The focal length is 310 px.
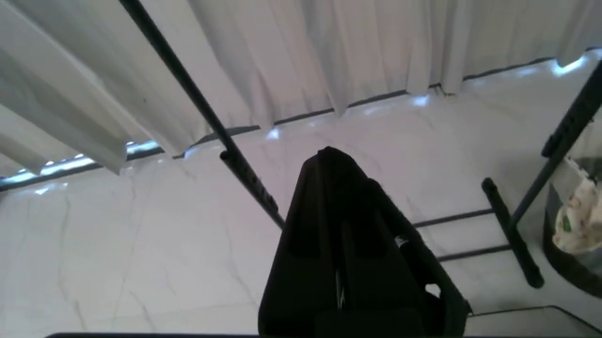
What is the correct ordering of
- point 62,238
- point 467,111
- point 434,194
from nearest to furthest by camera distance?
point 434,194 → point 467,111 → point 62,238

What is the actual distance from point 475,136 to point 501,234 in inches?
17.69

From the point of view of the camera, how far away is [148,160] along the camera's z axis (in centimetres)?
175.8

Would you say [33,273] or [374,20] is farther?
[33,273]

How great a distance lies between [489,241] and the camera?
3.530 feet

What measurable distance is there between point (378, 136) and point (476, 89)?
1.706ft

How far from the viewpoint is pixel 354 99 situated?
5.170ft

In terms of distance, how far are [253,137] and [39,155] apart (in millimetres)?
1315

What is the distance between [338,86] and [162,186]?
1053 mm

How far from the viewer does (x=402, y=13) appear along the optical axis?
1239mm

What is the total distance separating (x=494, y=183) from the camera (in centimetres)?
115.6

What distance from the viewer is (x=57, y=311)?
1392 mm

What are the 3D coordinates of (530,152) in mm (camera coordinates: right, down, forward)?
(926, -76, 1217)

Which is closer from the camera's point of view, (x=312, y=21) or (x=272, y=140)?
(x=312, y=21)

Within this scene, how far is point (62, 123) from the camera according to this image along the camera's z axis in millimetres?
1486

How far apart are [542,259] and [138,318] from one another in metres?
1.533

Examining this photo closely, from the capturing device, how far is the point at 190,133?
1710mm

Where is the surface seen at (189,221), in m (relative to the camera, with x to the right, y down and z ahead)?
(-0.529, 0.240, 1.468)

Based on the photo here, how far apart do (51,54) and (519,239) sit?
6.219ft

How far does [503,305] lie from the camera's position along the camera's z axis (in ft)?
3.159

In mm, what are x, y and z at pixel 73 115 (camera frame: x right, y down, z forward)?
(-1133, -284, 1517)

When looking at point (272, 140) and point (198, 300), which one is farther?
point (272, 140)

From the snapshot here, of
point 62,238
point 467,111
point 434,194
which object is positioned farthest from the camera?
point 62,238
